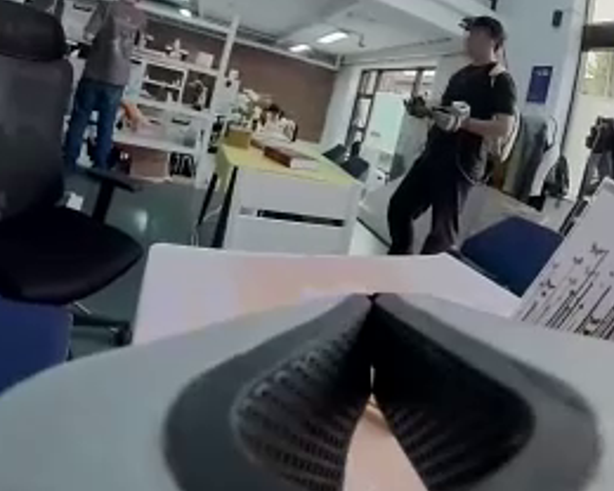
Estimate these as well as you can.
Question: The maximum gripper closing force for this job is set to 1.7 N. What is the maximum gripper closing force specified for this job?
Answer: 1.7 N.

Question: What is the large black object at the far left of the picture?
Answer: An office chair.

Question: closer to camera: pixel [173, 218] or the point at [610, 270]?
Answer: point at [610, 270]

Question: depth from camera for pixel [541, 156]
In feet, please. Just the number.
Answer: 9.4

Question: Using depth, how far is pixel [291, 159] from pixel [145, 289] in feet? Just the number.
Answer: 4.0

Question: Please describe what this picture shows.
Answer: The picture shows a workshop or office space seen past dark ribbed gripper fingers, with a pale surface in front, a black chair on the left, a yellow-topped table in the middle, and two people standing in the background.

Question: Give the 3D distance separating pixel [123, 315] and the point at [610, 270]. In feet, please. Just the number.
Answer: 6.3

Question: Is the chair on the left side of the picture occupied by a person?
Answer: No, the chair on the left is empty.

